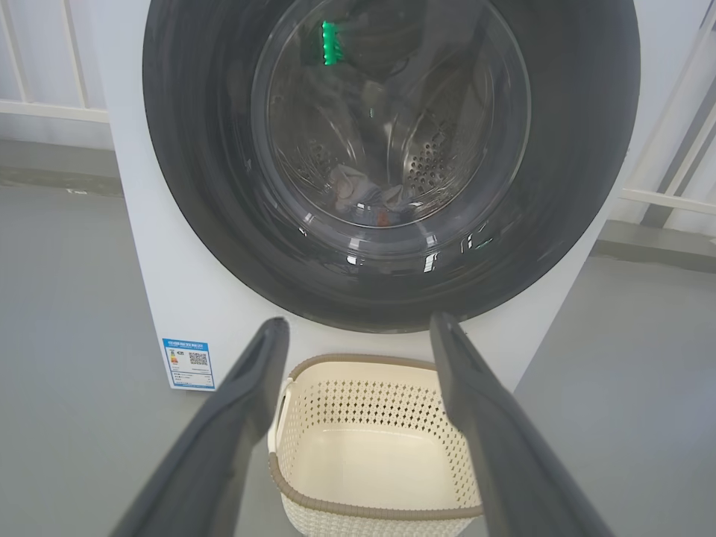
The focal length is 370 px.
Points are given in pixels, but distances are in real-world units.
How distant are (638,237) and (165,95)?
1.521m

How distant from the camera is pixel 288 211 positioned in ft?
1.405

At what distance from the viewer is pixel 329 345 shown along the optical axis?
0.539 meters

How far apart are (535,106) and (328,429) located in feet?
1.700

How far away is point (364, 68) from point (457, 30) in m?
0.094

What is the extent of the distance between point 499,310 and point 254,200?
353 mm

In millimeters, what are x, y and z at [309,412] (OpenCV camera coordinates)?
(-72, 216, 553)

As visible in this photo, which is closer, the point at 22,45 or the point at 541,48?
the point at 541,48

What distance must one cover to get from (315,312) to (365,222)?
0.127 metres

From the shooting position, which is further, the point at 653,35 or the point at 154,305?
the point at 154,305

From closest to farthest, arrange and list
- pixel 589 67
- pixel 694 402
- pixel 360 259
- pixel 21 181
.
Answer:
1. pixel 589 67
2. pixel 360 259
3. pixel 694 402
4. pixel 21 181

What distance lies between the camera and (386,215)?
0.445m

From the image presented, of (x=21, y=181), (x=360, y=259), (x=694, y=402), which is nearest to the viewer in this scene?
(x=360, y=259)

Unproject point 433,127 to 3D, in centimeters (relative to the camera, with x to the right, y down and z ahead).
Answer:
(8.2, -15.3, 39.1)

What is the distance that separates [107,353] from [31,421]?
14.4cm

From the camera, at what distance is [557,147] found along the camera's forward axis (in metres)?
0.349

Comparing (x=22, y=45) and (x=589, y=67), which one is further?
(x=22, y=45)

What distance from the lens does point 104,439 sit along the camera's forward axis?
53.2 centimetres

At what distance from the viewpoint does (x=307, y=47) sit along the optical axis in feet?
1.134

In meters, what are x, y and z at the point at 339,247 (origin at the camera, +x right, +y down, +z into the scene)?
(-0.022, -0.024, 0.444)

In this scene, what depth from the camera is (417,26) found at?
33.5 cm

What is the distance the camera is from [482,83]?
13.99 inches

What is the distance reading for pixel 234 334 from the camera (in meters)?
0.528
